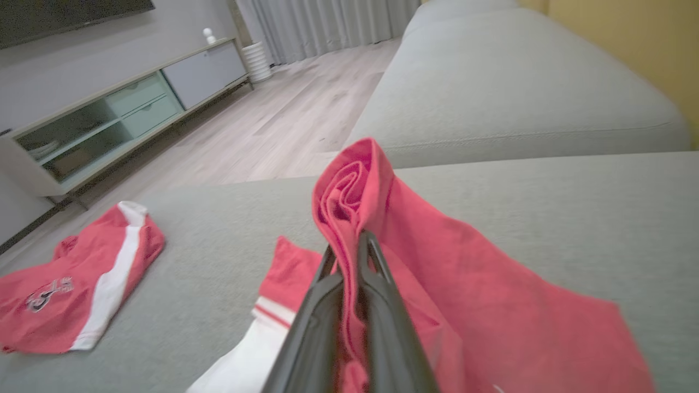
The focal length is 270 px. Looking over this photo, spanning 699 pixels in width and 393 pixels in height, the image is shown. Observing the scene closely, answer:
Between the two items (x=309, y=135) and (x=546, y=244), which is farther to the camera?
(x=309, y=135)

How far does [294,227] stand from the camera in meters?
0.300

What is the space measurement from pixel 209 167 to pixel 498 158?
1529 millimetres

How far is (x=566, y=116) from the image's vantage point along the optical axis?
1.308 ft

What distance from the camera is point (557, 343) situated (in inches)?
5.29

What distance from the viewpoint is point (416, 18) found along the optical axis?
5.091 feet

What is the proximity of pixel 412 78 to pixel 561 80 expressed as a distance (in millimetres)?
306

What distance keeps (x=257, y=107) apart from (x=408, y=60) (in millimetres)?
1800

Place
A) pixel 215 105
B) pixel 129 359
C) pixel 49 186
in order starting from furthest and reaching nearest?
1. pixel 215 105
2. pixel 49 186
3. pixel 129 359

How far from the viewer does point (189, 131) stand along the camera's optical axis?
221.5 centimetres

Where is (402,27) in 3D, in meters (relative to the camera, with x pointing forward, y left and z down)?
(2.966, -0.595, -2.142)

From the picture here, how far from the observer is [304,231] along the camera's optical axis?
0.289 metres

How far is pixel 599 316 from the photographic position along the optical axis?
0.143 meters

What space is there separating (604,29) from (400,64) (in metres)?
0.513

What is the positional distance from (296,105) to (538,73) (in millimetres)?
1761

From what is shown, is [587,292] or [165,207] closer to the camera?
[587,292]

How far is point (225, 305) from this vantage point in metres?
0.238

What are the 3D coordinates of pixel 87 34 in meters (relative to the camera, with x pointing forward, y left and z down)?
(1.730, 1.801, -1.263)

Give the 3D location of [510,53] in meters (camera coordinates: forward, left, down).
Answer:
(0.597, -0.367, -0.374)

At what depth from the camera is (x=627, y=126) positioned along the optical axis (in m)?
0.368

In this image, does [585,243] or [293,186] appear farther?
[293,186]

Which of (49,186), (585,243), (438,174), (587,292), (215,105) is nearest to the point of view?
(587,292)

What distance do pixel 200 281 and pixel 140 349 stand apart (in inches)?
2.89
